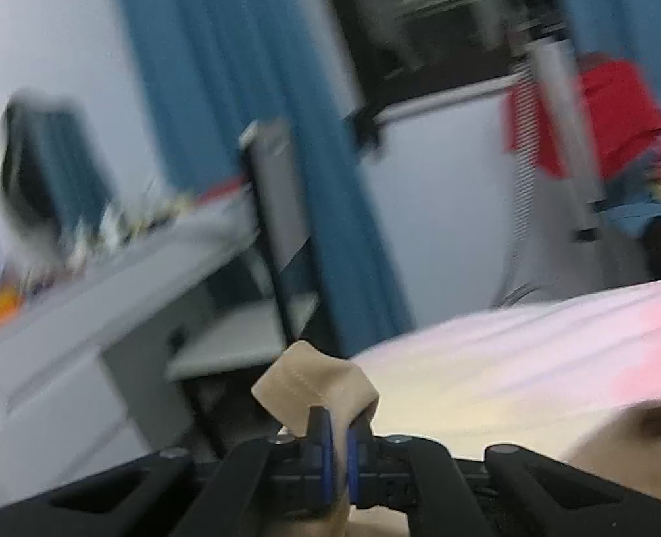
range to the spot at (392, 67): 166.7 cm
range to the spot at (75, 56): 144.7 cm
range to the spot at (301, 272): 156.9 cm
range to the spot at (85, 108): 147.6 cm
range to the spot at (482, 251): 156.6 cm
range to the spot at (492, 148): 144.6 cm
